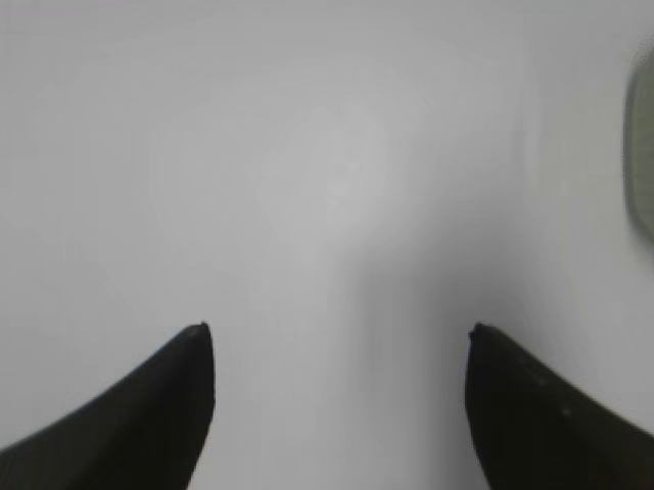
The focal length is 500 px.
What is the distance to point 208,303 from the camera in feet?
1.161

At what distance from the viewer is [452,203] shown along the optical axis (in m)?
0.328

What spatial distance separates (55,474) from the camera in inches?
2.50

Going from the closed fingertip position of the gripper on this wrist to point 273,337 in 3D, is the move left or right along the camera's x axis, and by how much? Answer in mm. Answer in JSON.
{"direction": "left", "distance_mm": 42}

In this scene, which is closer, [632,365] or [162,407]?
[162,407]

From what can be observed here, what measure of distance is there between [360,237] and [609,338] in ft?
0.549

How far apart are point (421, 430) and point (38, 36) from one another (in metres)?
0.390

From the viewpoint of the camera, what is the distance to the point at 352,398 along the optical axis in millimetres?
340

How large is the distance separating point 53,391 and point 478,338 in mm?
366

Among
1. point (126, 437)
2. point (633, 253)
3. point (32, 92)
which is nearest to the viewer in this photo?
point (126, 437)

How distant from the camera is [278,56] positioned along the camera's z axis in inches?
13.54

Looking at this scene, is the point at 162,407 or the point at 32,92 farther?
the point at 32,92

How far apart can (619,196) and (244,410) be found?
28.3 centimetres

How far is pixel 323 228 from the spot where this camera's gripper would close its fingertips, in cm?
22.4

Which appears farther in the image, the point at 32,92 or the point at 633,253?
the point at 32,92

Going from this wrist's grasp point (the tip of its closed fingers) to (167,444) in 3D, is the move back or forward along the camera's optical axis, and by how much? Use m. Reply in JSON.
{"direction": "back", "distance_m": 0.028}

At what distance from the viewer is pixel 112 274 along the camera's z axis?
365 millimetres

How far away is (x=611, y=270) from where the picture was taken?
31.4 cm

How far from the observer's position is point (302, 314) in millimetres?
344

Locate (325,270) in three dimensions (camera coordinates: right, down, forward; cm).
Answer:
(-0.3, 2.7, 34.1)

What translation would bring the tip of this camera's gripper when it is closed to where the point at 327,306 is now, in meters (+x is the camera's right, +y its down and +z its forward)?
(-0.004, 0.019, 0.221)

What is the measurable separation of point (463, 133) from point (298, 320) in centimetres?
16.6

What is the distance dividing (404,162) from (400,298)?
9.0 cm

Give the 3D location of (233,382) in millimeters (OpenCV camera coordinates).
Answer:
(-68, 106, 352)

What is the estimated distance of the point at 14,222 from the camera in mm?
375

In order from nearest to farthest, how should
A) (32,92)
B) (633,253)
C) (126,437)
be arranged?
(126,437) → (633,253) → (32,92)

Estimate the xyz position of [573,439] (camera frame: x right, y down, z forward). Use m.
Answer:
(0.035, 0.030, 0.073)
